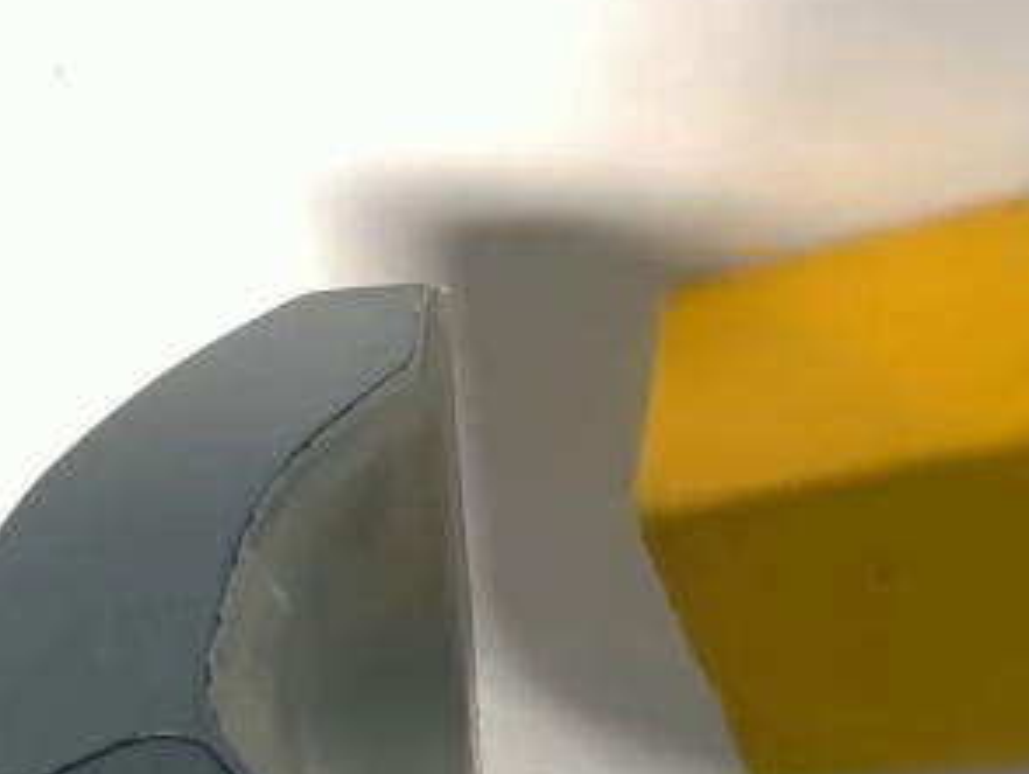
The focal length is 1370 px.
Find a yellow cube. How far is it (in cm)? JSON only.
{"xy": [981, 642], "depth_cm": 11.9}
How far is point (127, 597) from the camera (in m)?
0.084
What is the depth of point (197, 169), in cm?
16.1
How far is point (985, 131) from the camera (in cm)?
13.8
